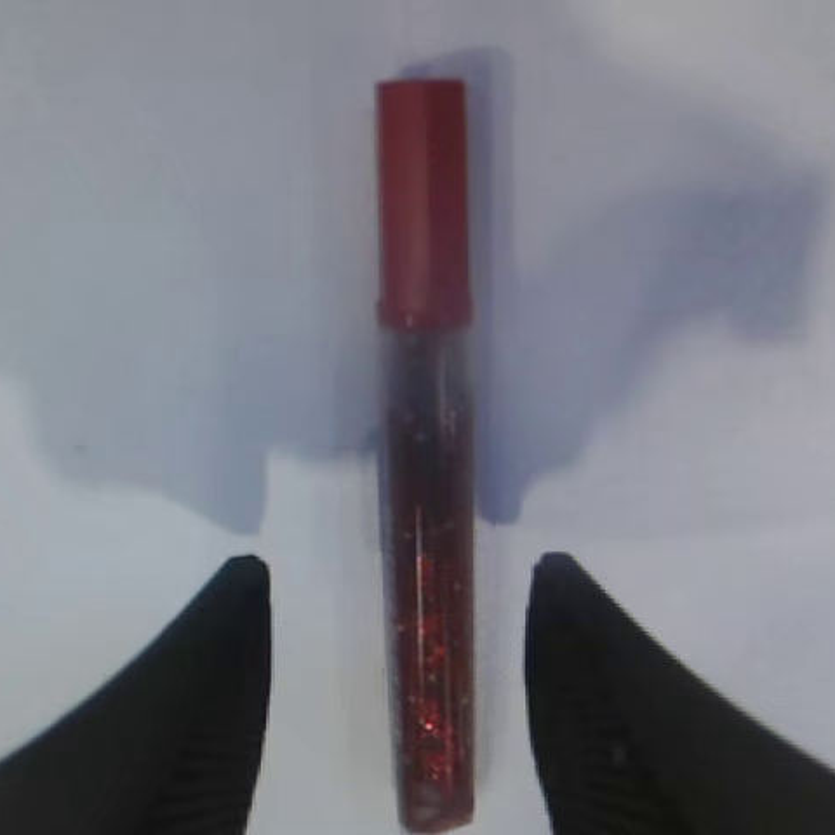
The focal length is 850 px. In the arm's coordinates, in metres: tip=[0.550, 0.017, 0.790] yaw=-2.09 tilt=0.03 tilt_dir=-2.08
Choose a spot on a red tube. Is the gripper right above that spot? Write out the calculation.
Red tube: pixel (425, 312)
Going straight down, the gripper lands at: (396, 546)
Gap right in the image ≈ 0.004 m
Gap up in the image ≈ 0.039 m
Image right, in the arm's axes = (cos(yaw), sin(yaw)) = (cos(-2.09), sin(-2.09)) = (-0.496, -0.868)
Image up, in the arm's axes = (-sin(yaw), cos(yaw)) = (0.868, -0.496)
Move = gap right × image right + gap up × image up = 0.004 × (-0.496, -0.868) + 0.039 × (0.868, -0.496) = (0.032, -0.023) m
New position = tip + move = (0.550, 0.017) + (0.032, -0.023) = (0.582, -0.006) m
Length of the move = √(0.032² + (-0.023)²) = 0.039 m
Lined up (within 0.02 m)? 0.039 ≥ 0.02, so no
